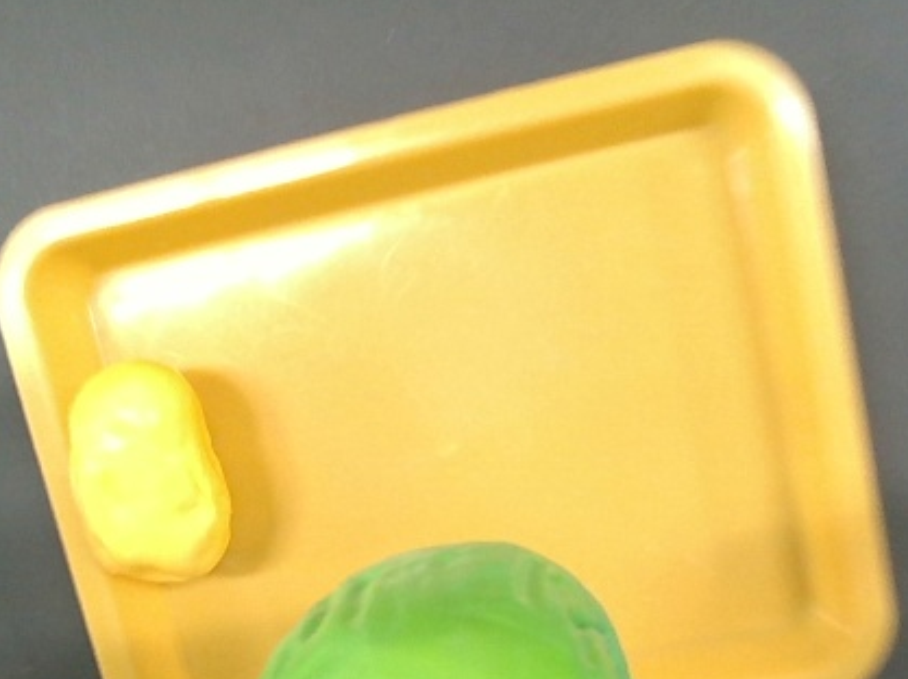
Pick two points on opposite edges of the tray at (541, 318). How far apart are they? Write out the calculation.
Physical size ~ 32.2 cm
Opposite edges: (59, 530), (852, 353)
Apparent size = sqrt((852 - 59)**2 + (530 - 353)**2) = 813 px
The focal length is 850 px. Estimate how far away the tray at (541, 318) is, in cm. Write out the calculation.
Depth = focal length * physical size / apparent size = 850 * 32.2 / 813 = 33.7 cm
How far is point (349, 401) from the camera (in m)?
0.365
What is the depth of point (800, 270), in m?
0.326
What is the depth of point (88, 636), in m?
0.386
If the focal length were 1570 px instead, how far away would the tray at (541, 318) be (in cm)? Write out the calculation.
Depth = focal length * physical size / apparent size = 1570 * 32.2 / 813 = 62.2 cm
